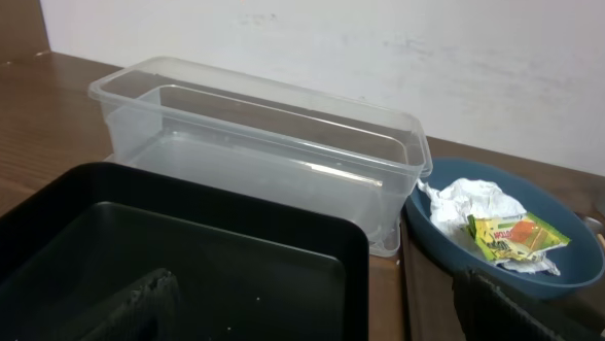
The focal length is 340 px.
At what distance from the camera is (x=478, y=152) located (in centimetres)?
59.4

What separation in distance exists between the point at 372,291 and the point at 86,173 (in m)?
0.280

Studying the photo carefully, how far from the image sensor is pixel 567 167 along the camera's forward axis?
0.613 meters

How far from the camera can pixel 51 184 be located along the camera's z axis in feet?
0.925

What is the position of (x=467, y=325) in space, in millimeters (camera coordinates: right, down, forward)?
(42, 40, 84)

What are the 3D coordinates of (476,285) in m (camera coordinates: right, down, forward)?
(0.043, 0.028, 0.080)

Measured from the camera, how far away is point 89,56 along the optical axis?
2.090ft

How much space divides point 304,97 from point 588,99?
1.641 ft

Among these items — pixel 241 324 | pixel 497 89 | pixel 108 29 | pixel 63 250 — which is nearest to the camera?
pixel 241 324

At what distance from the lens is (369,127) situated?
1.339ft

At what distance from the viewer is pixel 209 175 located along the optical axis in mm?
332

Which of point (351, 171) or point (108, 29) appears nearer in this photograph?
point (351, 171)

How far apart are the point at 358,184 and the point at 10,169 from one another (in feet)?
1.177

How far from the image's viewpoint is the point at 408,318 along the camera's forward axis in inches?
10.87

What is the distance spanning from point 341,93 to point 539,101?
34.3 cm

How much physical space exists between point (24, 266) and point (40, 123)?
25.2cm

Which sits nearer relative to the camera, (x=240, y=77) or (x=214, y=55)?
(x=240, y=77)

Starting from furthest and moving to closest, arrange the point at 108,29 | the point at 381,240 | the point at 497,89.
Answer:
the point at 108,29
the point at 497,89
the point at 381,240

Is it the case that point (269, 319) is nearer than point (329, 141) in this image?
Yes

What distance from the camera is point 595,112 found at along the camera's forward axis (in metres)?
0.552

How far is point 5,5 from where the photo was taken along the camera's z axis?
0.549 metres

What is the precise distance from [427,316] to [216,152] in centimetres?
23.5

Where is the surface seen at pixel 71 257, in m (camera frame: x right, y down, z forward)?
(-0.187, 0.070, 0.276)
